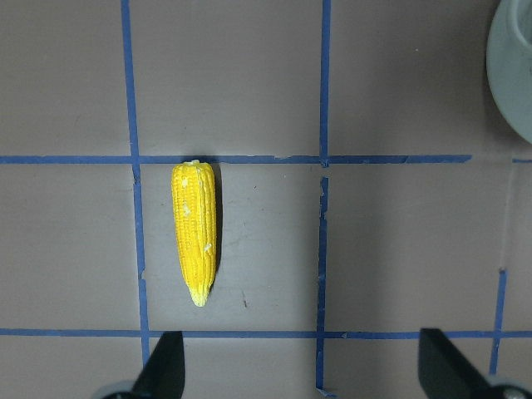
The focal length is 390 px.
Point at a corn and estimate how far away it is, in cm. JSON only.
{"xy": [195, 233], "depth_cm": 39.8}
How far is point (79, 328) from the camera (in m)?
0.469
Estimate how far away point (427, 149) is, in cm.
41.6
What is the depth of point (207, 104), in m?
0.409
